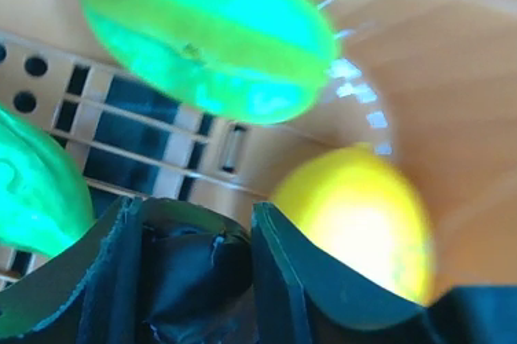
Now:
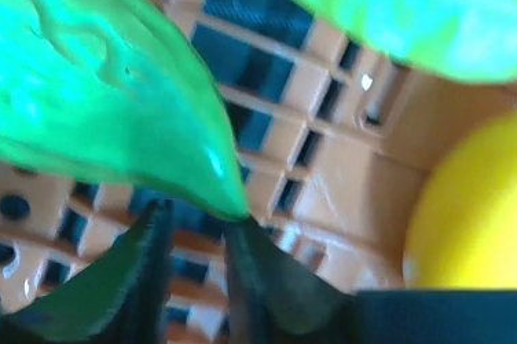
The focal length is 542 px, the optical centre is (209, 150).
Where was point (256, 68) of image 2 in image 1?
[144, 137]
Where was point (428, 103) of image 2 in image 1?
[261, 153]
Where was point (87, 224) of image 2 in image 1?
[33, 256]
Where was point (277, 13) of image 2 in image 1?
[154, 101]
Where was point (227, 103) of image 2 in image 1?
[126, 162]
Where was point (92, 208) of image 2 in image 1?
hidden
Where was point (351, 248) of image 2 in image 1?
hidden
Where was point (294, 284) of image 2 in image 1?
on the gripper
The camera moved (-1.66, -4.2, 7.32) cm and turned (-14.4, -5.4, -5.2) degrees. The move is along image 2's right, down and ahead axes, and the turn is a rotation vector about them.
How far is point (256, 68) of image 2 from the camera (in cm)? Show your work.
In image 1: (144, 137)
Lens distortion: small
Corrected for the turn = (144, 137) rotated by (14.4, 5.4, 5.2) degrees = (202, -6)
Parallax in y = -6 - 68 = -74 px
Pixels from centre = -6 - 150 = -156 px
Depth = (focal length * move down - pixels from centre * move ahead) / parallax = (542 * (-4.2) - (-156) * 7.32) / (-74) = (-2276.4 - (-1141.92)) / (-74) = -1134.48 / (-74) = 15.3 cm
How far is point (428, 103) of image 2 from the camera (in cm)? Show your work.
In image 1: (261, 153)
Lens distortion: small
Corrected for the turn = (261, 153) rotated by (14.4, 5.4, 5.2) degrees = (322, 21)
Parallax in x = 322 - 428 = -106 px
Pixels from centre = 322 - 209 = 113 px
Depth = (focal length * move right - pixels from centre * move ahead) / parallax = (542 * (-1.66) - 113 * 7.32) / (-106) = (-899.72 - 827.16) / (-106) = -1726.88 / (-106) = 16.3 cm
